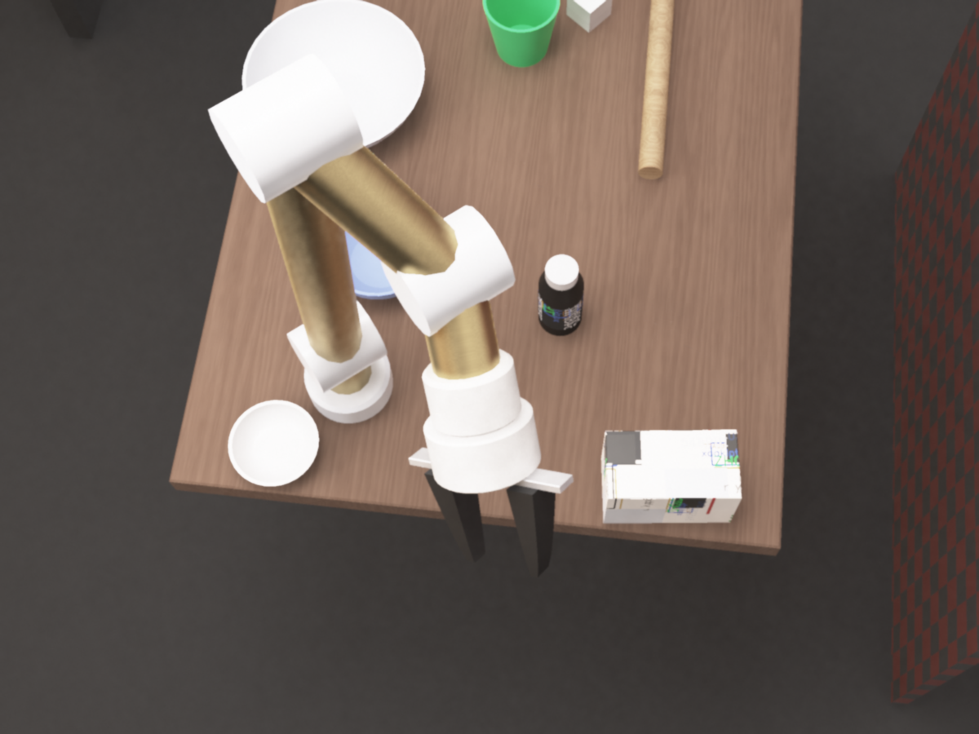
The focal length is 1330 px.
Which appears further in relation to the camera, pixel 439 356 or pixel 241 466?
pixel 241 466

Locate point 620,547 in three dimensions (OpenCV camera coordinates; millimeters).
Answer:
(187, 258, 1900)

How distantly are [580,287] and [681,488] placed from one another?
21.2 cm

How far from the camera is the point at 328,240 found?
90.0 centimetres

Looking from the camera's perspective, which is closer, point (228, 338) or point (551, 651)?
point (228, 338)

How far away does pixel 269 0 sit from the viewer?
90.08 inches

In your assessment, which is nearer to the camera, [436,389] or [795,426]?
[436,389]

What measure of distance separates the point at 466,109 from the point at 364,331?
34.4 centimetres

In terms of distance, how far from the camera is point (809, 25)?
87.86 inches

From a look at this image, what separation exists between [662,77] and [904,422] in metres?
0.758

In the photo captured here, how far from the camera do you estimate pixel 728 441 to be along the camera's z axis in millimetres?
1169

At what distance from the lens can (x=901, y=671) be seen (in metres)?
1.765

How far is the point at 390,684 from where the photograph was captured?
6.026 ft

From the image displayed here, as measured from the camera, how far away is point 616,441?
1.172 metres

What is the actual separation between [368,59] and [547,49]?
0.625 ft

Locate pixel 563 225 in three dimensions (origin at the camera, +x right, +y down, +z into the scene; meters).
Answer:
(0.075, -0.143, 1.344)

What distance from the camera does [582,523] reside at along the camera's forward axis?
122.5 centimetres
